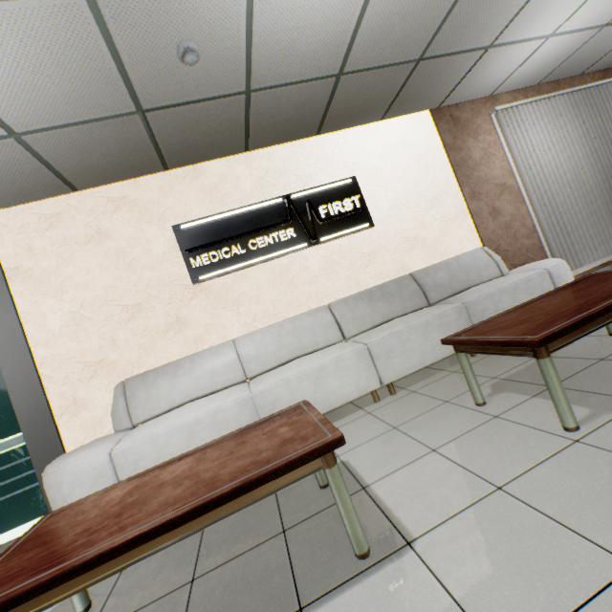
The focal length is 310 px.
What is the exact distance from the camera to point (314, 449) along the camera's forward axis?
127cm

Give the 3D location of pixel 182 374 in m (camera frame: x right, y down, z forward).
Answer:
(-1.33, 0.74, 3.29)

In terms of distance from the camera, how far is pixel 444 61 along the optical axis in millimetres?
3605

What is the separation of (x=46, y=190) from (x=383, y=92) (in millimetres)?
4011

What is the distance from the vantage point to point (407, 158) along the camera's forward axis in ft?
14.5

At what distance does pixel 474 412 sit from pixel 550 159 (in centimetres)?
483

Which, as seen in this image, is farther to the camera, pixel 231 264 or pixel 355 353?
pixel 231 264

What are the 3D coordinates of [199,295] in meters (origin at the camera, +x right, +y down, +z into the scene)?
(-1.27, -0.12, 3.64)

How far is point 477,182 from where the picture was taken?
15.2 feet

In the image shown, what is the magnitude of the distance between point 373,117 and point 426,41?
3.55 ft

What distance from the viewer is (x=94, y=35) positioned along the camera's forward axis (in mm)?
2027

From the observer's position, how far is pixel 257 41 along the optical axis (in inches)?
98.1

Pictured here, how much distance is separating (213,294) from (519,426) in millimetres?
3142

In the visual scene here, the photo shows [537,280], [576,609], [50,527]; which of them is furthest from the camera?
[537,280]

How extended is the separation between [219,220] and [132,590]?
332 cm

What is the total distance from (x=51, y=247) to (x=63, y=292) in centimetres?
52

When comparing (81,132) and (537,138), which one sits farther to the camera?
(537,138)

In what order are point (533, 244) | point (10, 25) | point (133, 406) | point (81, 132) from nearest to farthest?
point (10, 25)
point (81, 132)
point (133, 406)
point (533, 244)

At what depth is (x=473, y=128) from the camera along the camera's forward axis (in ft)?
15.5

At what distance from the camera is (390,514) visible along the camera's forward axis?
150 centimetres

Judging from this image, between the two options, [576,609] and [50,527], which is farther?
[50,527]

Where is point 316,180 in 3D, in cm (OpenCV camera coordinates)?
(15, -169, 411)

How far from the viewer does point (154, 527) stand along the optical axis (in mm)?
1121
